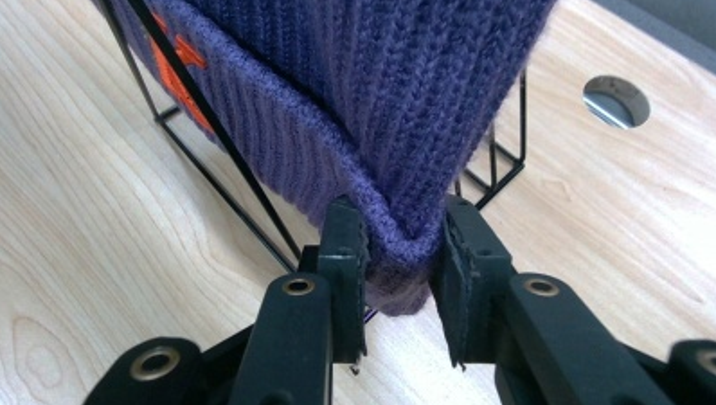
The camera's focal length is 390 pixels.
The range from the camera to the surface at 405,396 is 19.6 centimetres.
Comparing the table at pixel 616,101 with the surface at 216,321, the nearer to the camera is the surface at 216,321.
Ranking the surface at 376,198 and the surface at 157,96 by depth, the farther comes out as the surface at 157,96.
